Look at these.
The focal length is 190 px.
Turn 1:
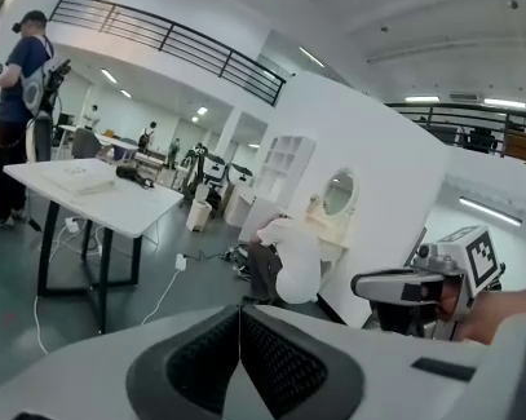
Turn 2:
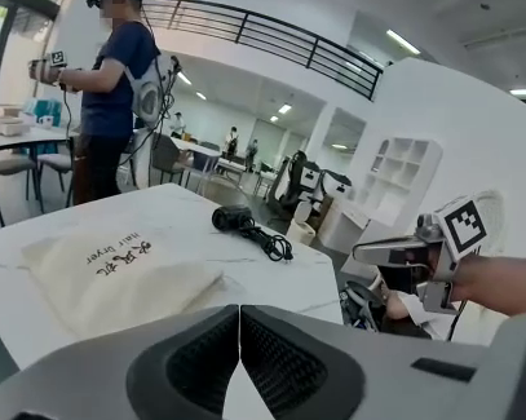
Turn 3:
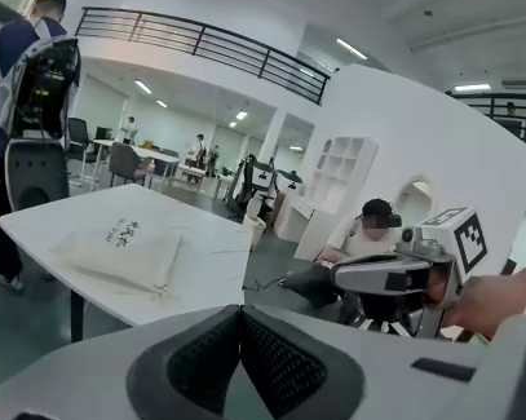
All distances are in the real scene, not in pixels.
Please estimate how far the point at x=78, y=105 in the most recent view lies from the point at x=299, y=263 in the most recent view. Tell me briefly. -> roughly 6.70 meters
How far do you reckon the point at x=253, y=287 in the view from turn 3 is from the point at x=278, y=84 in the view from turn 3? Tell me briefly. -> Roughly 4.27 meters in a straight line.
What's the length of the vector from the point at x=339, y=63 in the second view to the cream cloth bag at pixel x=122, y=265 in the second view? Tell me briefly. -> About 4.95 meters, straight-line.
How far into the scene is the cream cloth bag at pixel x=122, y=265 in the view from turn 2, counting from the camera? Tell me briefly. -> Close to 0.26 meters.
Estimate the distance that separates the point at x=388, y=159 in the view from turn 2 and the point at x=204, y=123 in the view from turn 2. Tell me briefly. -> ~4.83 meters
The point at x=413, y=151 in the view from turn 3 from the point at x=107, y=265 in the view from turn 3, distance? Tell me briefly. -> About 2.84 meters apart.
